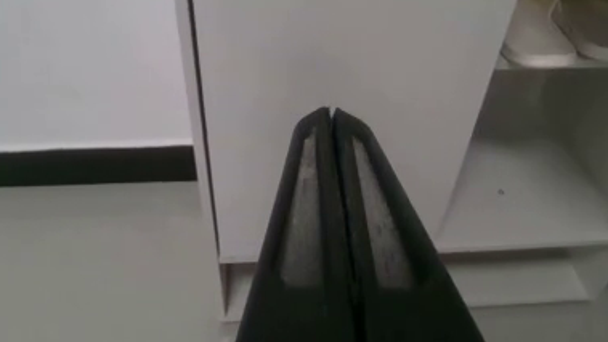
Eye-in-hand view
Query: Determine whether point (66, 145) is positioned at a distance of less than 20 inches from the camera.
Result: no
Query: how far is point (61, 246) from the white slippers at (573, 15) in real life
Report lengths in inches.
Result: 26.2 inches
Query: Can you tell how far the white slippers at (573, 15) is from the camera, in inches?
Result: 20.2 inches
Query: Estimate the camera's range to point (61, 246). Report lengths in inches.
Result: 27.3 inches
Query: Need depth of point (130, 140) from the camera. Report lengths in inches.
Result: 28.5 inches
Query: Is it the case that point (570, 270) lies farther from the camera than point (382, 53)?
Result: yes
